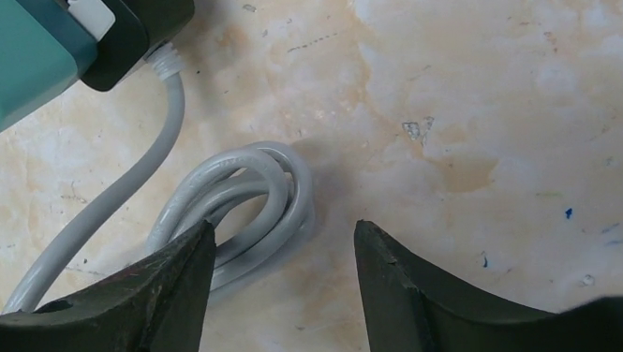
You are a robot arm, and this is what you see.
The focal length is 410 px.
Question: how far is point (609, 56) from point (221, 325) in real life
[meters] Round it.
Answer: approx 0.19 meters

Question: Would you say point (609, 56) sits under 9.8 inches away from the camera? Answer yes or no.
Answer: Yes

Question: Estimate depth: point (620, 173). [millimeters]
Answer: I'd estimate 144 millimeters.

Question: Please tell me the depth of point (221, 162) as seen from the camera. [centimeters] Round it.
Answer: It's 15 centimeters away.

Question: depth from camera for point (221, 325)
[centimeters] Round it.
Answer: I'd say 20 centimeters.

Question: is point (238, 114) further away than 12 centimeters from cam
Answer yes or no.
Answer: Yes

